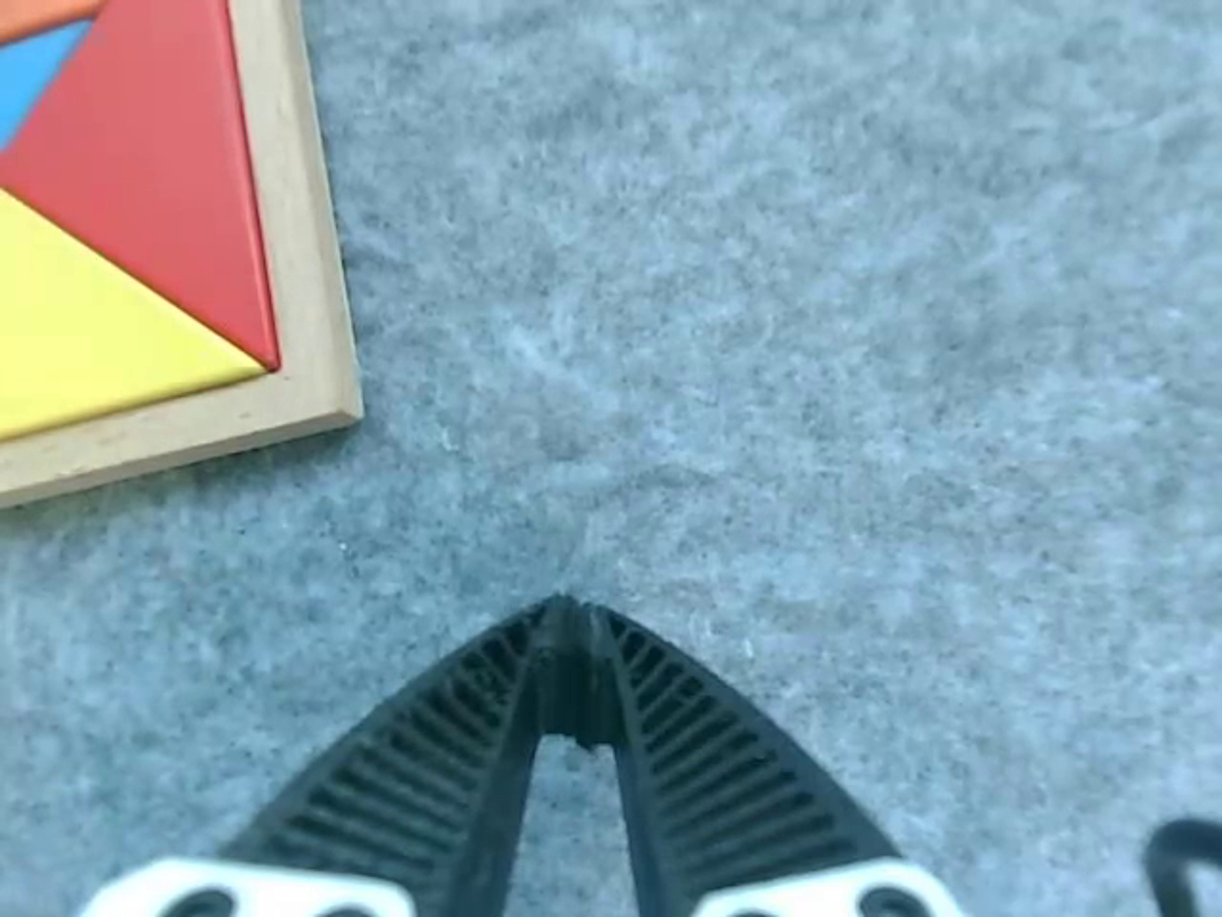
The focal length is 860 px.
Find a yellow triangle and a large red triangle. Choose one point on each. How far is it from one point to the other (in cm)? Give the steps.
Yellow triangle: pixel (96, 344), depth ≈ 14.2 cm
Large red triangle: pixel (128, 153), depth ≈ 14.7 cm
Gap across the image ≈ 3.3 cm
Depth gap = 14.7 − 14.2 = 0.5 cm
Total distance = √(gap across the image² + depth gap²) = √(3.3² + 0.5²) = 3.3 cm
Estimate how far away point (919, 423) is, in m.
0.133
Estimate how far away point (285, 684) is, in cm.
14.0
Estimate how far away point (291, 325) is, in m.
0.140
